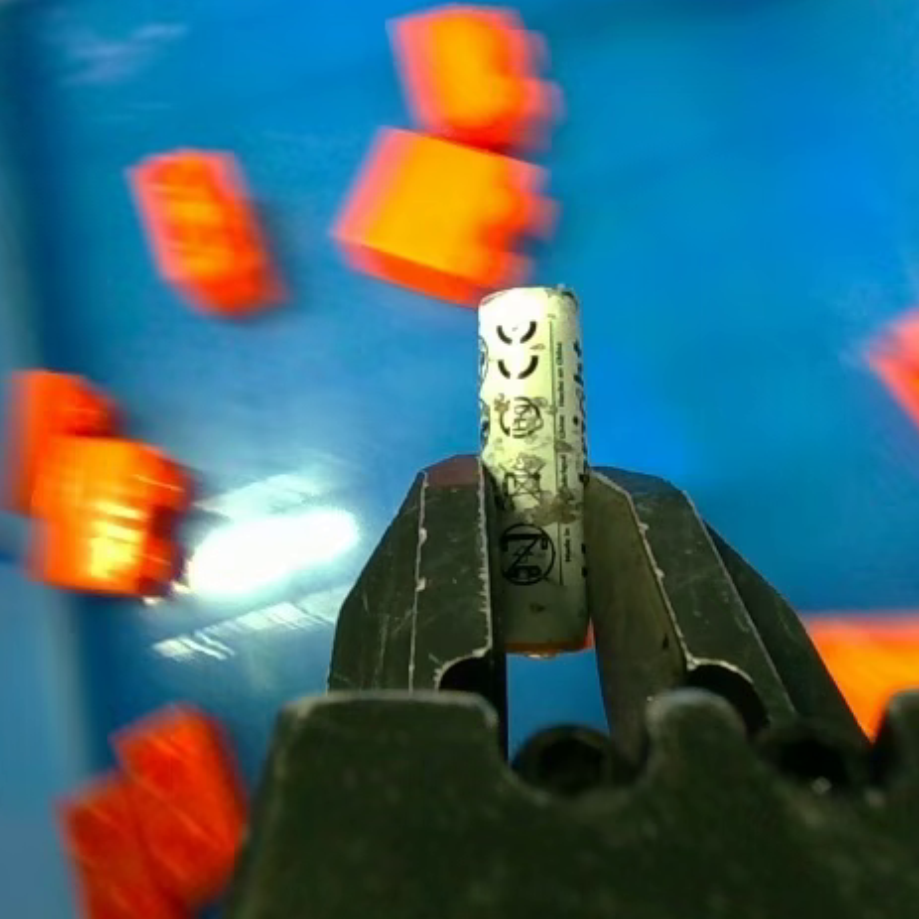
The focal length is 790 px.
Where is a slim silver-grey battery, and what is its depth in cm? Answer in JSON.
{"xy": [530, 326], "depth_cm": 10.4}
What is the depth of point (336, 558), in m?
0.157
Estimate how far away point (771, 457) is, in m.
0.155
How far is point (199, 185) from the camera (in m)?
0.168
